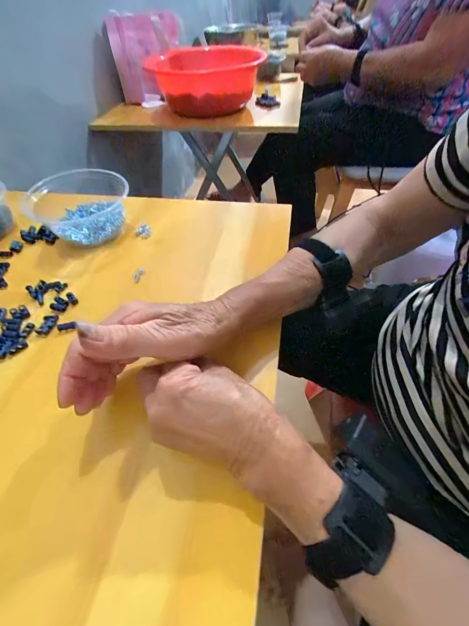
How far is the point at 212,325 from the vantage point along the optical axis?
213 mm

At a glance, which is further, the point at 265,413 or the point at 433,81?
the point at 433,81

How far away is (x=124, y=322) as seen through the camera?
0.192 metres

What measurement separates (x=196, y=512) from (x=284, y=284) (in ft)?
0.651

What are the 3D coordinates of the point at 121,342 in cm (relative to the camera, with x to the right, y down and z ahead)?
(-7.5, 2.0, 17.7)

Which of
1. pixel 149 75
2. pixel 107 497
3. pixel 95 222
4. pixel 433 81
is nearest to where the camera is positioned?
pixel 107 497

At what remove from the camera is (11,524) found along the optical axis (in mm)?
196

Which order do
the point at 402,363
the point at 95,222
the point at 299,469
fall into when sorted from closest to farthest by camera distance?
the point at 299,469, the point at 402,363, the point at 95,222

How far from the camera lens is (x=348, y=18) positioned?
135.6 centimetres

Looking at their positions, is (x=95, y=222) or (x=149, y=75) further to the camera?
(x=149, y=75)

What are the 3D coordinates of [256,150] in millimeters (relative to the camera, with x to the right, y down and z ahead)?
(94, -690, 1127)

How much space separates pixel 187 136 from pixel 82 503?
929mm

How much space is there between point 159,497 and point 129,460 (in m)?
0.038

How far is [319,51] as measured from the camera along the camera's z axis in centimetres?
69.6

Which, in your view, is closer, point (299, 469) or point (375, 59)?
point (299, 469)

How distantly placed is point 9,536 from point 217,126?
3.126ft

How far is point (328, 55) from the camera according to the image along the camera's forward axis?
71.4 centimetres

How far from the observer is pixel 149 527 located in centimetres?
19.1

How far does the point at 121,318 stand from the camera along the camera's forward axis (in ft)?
0.647

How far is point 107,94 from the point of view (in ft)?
3.086

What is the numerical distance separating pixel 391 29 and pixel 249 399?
0.913 m

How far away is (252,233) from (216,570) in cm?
42.6

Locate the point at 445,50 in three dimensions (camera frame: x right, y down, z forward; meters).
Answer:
(0.446, -0.553, 0.561)
